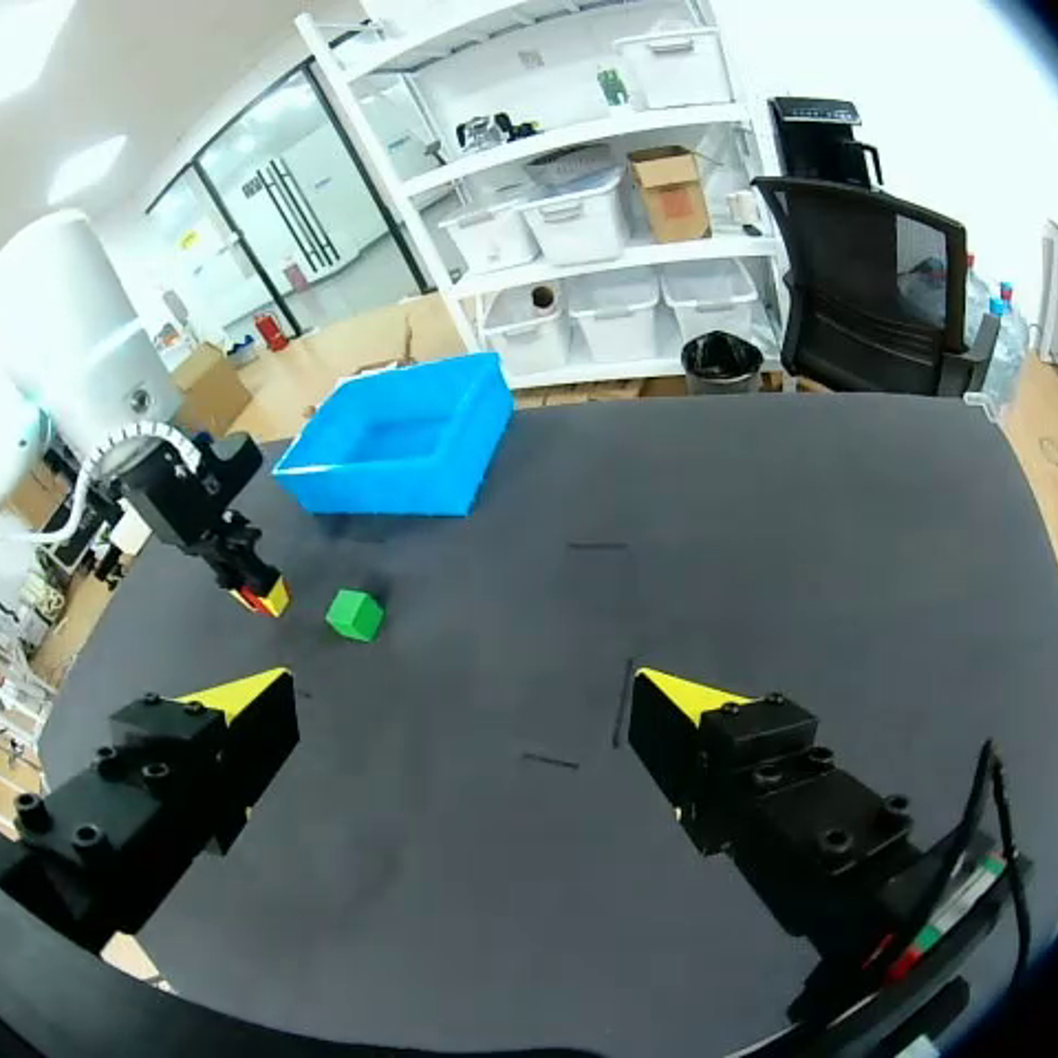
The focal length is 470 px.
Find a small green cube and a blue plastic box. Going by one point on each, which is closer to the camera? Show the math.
Small green cube: pixel (355, 616), depth ≈ 34.7 cm
Blue plastic box: pixel (404, 439), depth ≈ 54.6 cm
Comparison: 34.7 < 54.6
Closer to the camera: small green cube
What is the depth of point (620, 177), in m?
1.053
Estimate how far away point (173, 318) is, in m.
3.672
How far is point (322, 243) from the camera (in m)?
3.234
